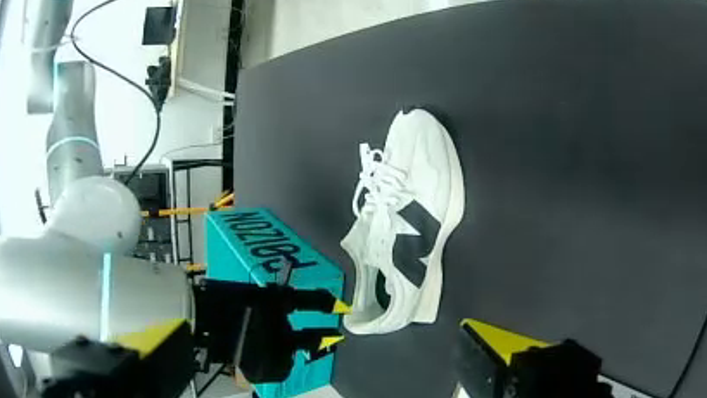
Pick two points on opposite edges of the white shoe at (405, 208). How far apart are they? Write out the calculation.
Physical size ≈ 27.9 cm
Edge pixels: (381, 333), (425, 110)
Size in the image = √((425 - 381)² + (333 - 110)²) = 227 px
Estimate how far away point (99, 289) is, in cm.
24.4
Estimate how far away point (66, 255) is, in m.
0.25
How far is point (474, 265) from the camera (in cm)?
41.0
